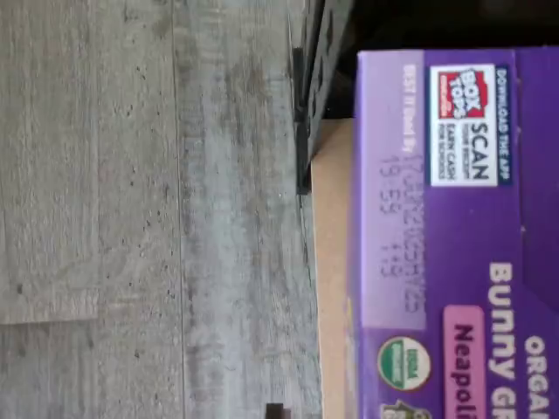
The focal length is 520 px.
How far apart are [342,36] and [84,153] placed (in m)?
0.275

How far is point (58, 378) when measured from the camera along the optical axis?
357 millimetres

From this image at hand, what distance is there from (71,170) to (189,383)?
172mm

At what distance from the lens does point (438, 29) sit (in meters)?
0.257

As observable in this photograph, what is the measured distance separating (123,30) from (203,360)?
0.247 meters

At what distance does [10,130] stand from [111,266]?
12.3cm

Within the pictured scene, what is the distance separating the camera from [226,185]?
0.381 m

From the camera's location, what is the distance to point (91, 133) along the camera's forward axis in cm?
38.2

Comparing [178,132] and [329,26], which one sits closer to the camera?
[329,26]

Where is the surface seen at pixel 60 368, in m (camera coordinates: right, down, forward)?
(-0.153, 0.101, 0.358)

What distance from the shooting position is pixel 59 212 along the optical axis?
373 millimetres

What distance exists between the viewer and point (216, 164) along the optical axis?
38.3 cm

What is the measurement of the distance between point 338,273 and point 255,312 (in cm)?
9.1

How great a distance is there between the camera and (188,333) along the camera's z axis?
1.197 feet

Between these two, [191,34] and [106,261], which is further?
[191,34]

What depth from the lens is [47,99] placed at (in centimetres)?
38.4

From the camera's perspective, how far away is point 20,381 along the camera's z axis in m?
0.356

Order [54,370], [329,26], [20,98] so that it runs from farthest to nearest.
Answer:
[20,98] > [54,370] > [329,26]

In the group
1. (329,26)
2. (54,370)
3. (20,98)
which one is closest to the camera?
(329,26)

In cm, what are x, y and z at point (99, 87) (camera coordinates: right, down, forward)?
(-13.7, -9.6, 38.7)

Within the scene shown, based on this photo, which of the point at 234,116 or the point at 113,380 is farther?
the point at 234,116

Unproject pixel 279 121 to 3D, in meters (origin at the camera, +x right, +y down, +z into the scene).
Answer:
(-0.006, -0.072, 0.390)

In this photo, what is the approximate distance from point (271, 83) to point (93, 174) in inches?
5.72
